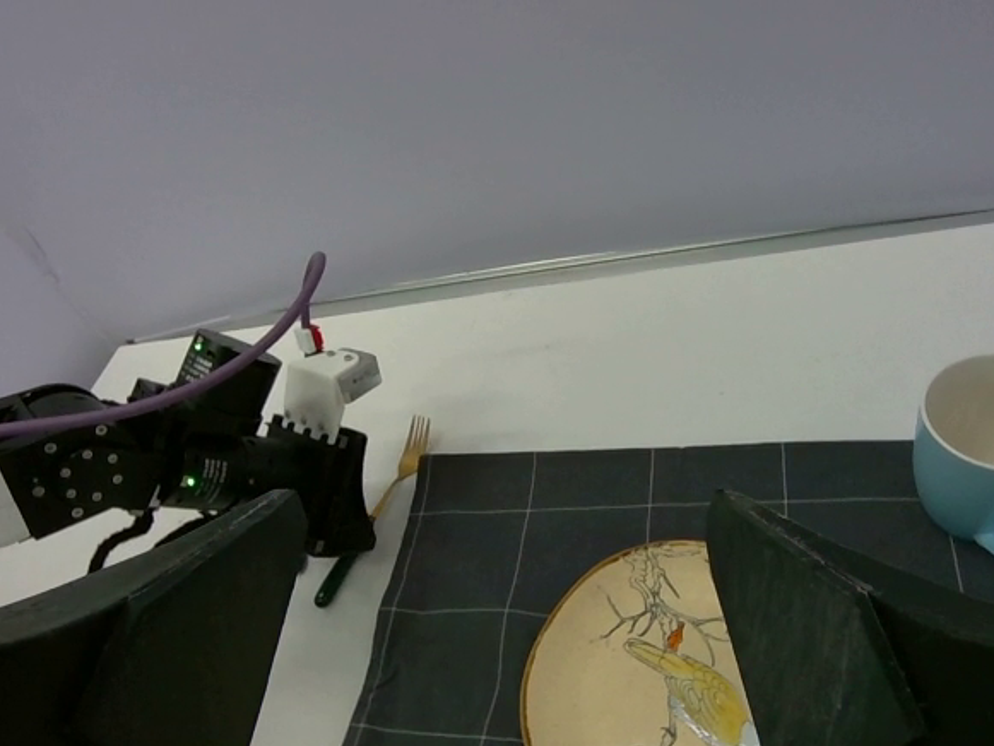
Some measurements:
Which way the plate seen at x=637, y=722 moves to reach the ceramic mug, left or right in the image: right.
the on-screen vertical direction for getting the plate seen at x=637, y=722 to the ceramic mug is up
